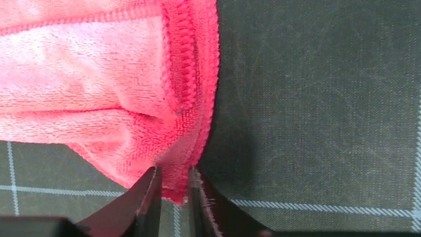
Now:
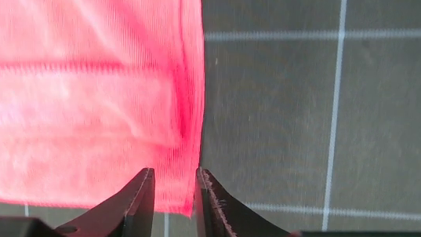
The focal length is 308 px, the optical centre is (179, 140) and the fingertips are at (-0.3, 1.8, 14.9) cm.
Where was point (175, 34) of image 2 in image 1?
out of view
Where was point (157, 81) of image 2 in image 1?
[145, 22]
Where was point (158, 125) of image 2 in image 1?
[147, 88]
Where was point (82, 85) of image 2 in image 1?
[55, 40]
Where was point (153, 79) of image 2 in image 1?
[139, 20]
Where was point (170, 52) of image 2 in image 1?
out of view
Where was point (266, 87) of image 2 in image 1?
[309, 28]
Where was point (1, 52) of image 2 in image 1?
out of view
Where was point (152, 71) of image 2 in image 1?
[139, 10]
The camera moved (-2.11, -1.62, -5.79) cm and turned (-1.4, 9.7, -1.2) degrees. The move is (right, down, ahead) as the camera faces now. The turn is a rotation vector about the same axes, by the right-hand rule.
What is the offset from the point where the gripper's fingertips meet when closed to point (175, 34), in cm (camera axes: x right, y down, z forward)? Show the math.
Same point in image 1: out of view, so can't triangulate
Estimated depth ~ 18.8 cm
Right of the camera = (x - centre x) * depth / focal length = (175 - 179) * 18.8 / 308 = -0.2 cm
Down from the camera = (y - centre y) * depth / focal length = (34 - 140) * 18.8 / 308 = -6.5 cm
From the fingertips = (right, down, depth) - fingertips = (-0.2, -6.5, 18.8) - (-0.3, 1.8, 14.9) = (0.1, -8.3, 3.9) cm
Would closing now pinch that exact spot? no
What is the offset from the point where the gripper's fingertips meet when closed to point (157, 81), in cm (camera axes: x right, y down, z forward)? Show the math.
Same point in image 1: (145, 22)
Lens distortion: small
Corrected for the turn = (145, 22) rotated by (1.4, -9.7, 1.2) degrees = (93, 8)
Disparity in y = 8 - 81 = -73 px
Pixels from centre = 8 - 140 = -132 px
Depth = (focal length * move down - pixels from centre * move ahead) / disparity = (308 * (-1.62) - (-132) * (-5.79)) / (-73) = (-498.96 - 764.28) / (-73) = -1263.24 / (-73) = 17.3 cm
Right of the camera = (x - centre x) * depth / focal length = (157 - 179) * 17.3 / 308 = -1.2 cm
Down from the camera = (y - centre y) * depth / focal length = (81 - 140) * 17.3 / 308 = -3.3 cm
From the fingertips = (right, down, depth) - fingertips = (-1.2, -3.3, 17.3) - (-0.3, 1.8, 14.9) = (-0.9, -5.1, 2.4) cm
Would closing now pinch that exact spot? no
